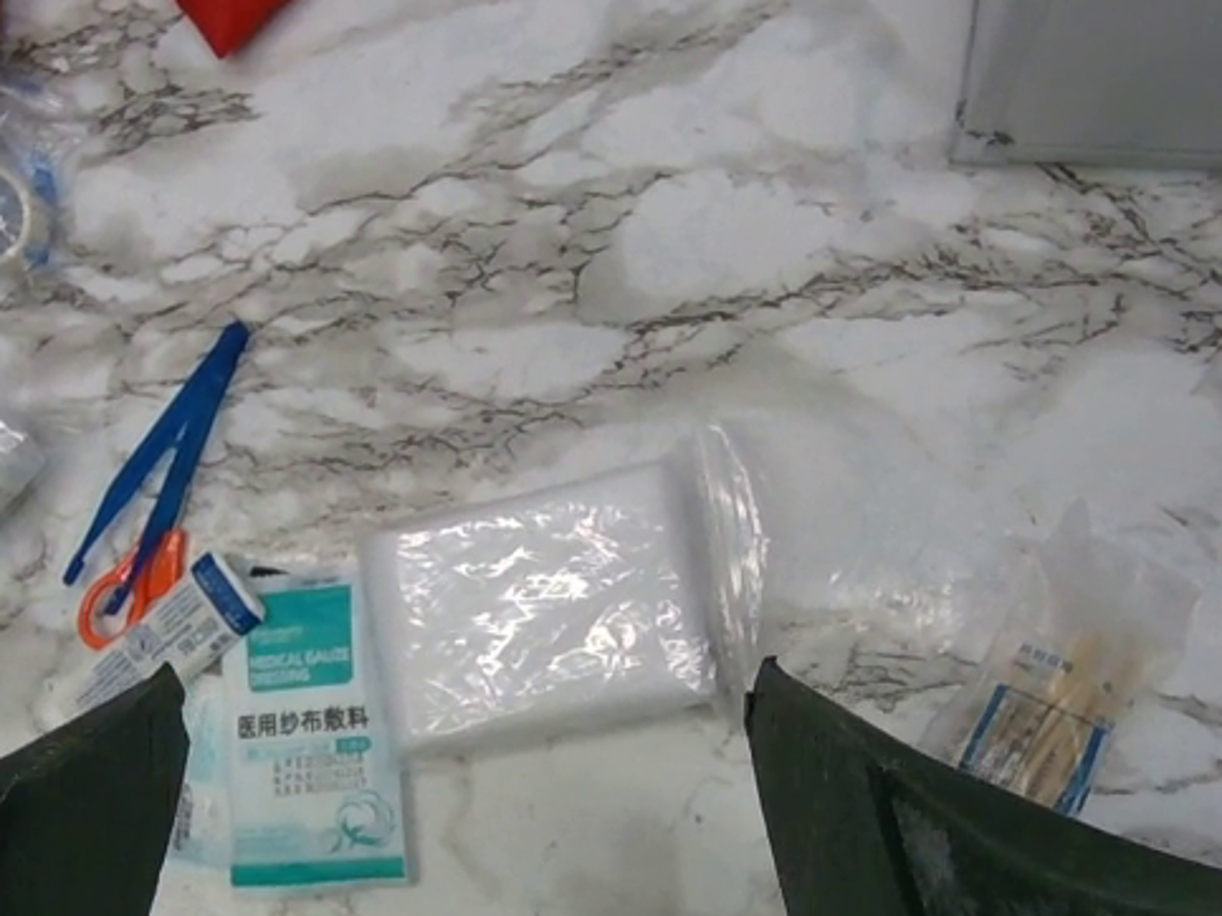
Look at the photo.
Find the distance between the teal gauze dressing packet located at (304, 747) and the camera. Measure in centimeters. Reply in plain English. The distance from the camera to the teal gauze dressing packet located at (304, 747) is 31 centimeters.
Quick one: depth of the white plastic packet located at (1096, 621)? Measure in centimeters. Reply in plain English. From the viewpoint of this photo, the white plastic packet located at (1096, 621) is 26 centimeters away.
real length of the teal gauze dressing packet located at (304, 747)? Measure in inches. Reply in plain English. The actual length of the teal gauze dressing packet located at (304, 747) is close to 4 inches.
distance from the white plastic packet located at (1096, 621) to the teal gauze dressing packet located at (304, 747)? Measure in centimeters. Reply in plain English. As the crow flies, the white plastic packet located at (1096, 621) to the teal gauze dressing packet located at (304, 747) is 23 centimeters.
